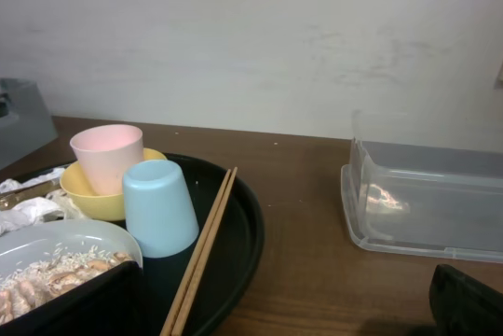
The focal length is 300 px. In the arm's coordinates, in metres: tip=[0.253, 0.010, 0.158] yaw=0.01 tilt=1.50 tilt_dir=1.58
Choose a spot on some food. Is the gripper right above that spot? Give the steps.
Food: at (40, 283)
Going straight down, the gripper lands: below the image
Offset right in the image ≈ -0.215 m
Offset up in the image ≈ 0.118 m
Image right, in the arm's axes = (cos(yaw), sin(yaw)) = (cos(0.01), sin(0.01)) = (1.000, 0.010)
Image up, in the arm's axes = (-sin(yaw), cos(yaw)) = (-0.010, 1.000)
Move = offset right × image right + offset up × image up = -0.215 × (1.000, 0.010) + 0.118 × (-0.010, 1.000) = (-0.216, 0.116) m
Goal = tip + move = (0.253, 0.010) + (-0.216, 0.116) = (0.037, 0.126) m
Length of the move = √((-0.216)² + 0.116²) = 0.245 m
Lined up (within 0.02 m)? 0.245 ≥ 0.02, so no
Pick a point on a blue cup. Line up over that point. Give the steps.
Blue cup: at (162, 225)
Going straight down, the gripper lands: below the image
Offset right in the image ≈ -0.118 m
Offset up in the image ≈ 0.169 m
Image right, in the arm's axes = (cos(yaw), sin(yaw)) = (cos(0.01), sin(0.01)) = (1.000, 0.010)
Image up, in the arm's axes = (-sin(yaw), cos(yaw)) = (-0.010, 1.000)
Move = offset right × image right + offset up × image up = -0.118 × (1.000, 0.010) + 0.169 × (-0.010, 1.000) = (-0.120, 0.168) m
Goal = tip + move = (0.253, 0.010) + (-0.120, 0.168) = (0.133, 0.178) m
Length of the move = √((-0.120)² + 0.168²) = 0.206 m
Lined up before moving (within 0.02 m)? 0.206 ≥ 0.02, so no
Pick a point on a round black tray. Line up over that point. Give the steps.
Round black tray: at (237, 248)
Going straight down, the gripper lands: below the image
Offset right in the image ≈ -0.047 m
Offset up in the image ≈ 0.183 m
Image right, in the arm's axes = (cos(yaw), sin(yaw)) = (cos(0.01), sin(0.01)) = (1.000, 0.010)
Image up, in the arm's axes = (-sin(yaw), cos(yaw)) = (-0.010, 1.000)
Move = offset right × image right + offset up × image up = -0.047 × (1.000, 0.010) + 0.183 × (-0.010, 1.000) = (-0.049, 0.183) m
Goal = tip + move = (0.253, 0.010) + (-0.049, 0.183) = (0.204, 0.193) m
Length of the move = √((-0.049)² + 0.183²) = 0.189 m
Lined up before moving (within 0.02 m)? 0.189 ≥ 0.02, so no
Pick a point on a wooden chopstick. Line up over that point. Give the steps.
Wooden chopstick: at (193, 285)
Going straight down, the gripper lands: below the image
Offset right in the image ≈ -0.079 m
Offset up in the image ≈ 0.125 m
Image right, in the arm's axes = (cos(yaw), sin(yaw)) = (cos(0.01), sin(0.01)) = (1.000, 0.010)
Image up, in the arm's axes = (-sin(yaw), cos(yaw)) = (-0.010, 1.000)
Move = offset right × image right + offset up × image up = -0.079 × (1.000, 0.010) + 0.125 × (-0.010, 1.000) = (-0.080, 0.124) m
Goal = tip + move = (0.253, 0.010) + (-0.080, 0.124) = (0.173, 0.134) m
Length of the move = √((-0.080)² + 0.124²) = 0.148 m
Lined up before moving (within 0.02 m)? 0.148 ≥ 0.02, so no
